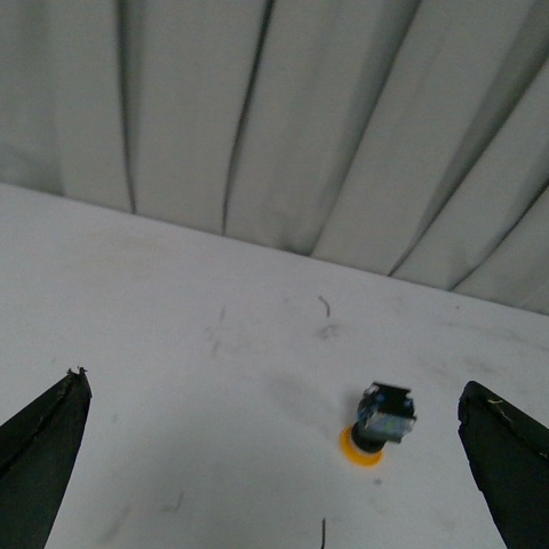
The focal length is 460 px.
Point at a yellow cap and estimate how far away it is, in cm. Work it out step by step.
Pixel: (355, 454)
Opposite edges: (341, 435), (376, 463)
Size in the image = √((376 - 341)² + (463 - 435)²) = 45 px
True size ≈ 3.7 cm
Depth = focal length × true size / size in the image = 460 × 3.7 / 45 = 37.8 cm
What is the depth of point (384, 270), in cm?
59.3
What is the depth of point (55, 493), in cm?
8.6
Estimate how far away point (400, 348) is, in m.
0.512
